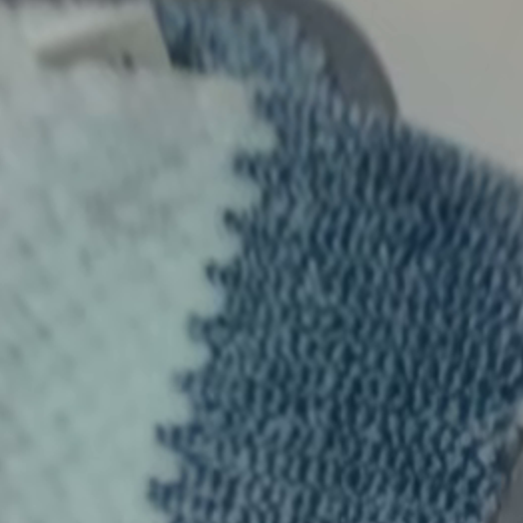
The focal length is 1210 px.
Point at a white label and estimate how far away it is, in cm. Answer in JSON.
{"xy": [122, 36], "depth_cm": 19.0}
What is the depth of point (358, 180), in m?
0.17
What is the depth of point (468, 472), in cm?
17.0
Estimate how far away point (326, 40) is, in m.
0.20
